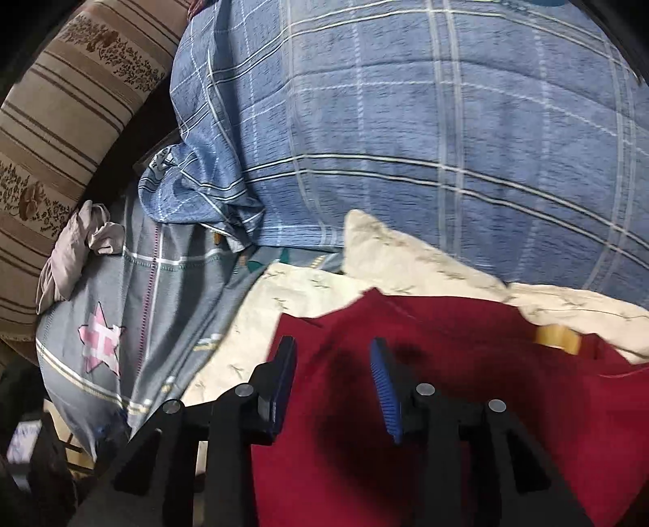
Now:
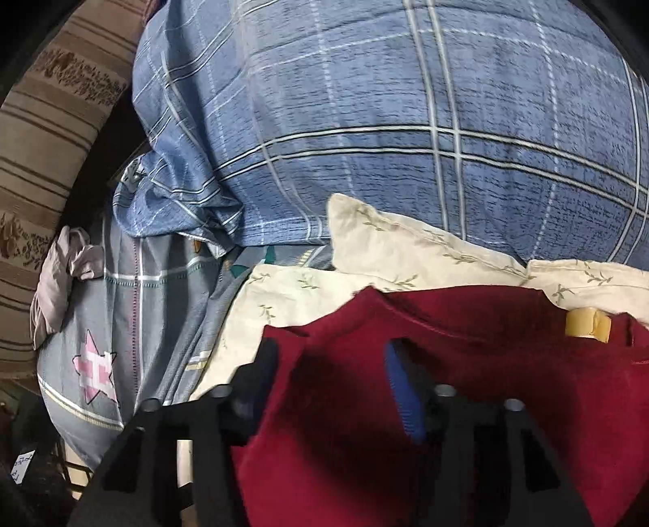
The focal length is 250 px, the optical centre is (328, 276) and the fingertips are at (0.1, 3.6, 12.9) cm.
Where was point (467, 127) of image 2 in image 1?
[469, 168]
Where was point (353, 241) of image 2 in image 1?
[363, 251]
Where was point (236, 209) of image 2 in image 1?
[257, 211]
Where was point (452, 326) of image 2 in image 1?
[445, 330]
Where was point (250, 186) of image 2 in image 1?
[275, 191]
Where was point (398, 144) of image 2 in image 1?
[411, 175]
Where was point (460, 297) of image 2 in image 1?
[453, 306]
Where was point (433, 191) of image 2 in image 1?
[435, 217]
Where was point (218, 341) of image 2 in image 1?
[230, 327]
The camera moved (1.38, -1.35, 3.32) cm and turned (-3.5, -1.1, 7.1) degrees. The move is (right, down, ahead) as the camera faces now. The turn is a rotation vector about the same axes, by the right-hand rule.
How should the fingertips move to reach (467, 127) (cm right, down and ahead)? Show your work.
Same point in image 1: (469, 168)
Lens distortion: too large to triangulate
Estimated depth ≈ 12.2 cm
Right of the camera ≈ 9.0 cm
Down from the camera ≈ -9.6 cm
From the fingertips = (right, down, depth) − fingertips = (9.0, -9.6, 12.2) − (0.1, 3.6, 12.9) = (8.9, -13.2, -0.7) cm
If I closed now, would that point be between the fingertips? no
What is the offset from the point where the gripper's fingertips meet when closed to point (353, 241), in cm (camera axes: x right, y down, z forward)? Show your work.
Same point in image 1: (363, 251)
Lens distortion: small
Corrected for the turn = (363, 251) rotated by (3.5, 1.1, -7.1) degrees = (364, 231)
Parallax in x = 364 − 353 = 11 px
Pixels from centre = 364 − 328 = 36 px
Depth = (focal length × move right − pixels from centre × move ahead) ÷ parallax = (250 × 1.38 − 36 × 3.32) ÷ 11 = (345 − 119.52) ÷ 11 = 225.48 ÷ 11 = 20.5 cm
Right of the camera = (x − centre x) × depth ÷ focal length = (353 − 328) × 20.5 ÷ 250 = 2.0 cm
Down from the camera = (y − centre y) × depth ÷ focal length = (241 − 276) × 20.5 ÷ 250 = -2.9 cm
From the fingertips = (right, down, depth) − fingertips = (2.0, -2.9, 20.5) − (0.1, 3.6, 12.9) = (1.9, -6.5, 7.6) cm
If I closed now, would that point be between the fingertips? no
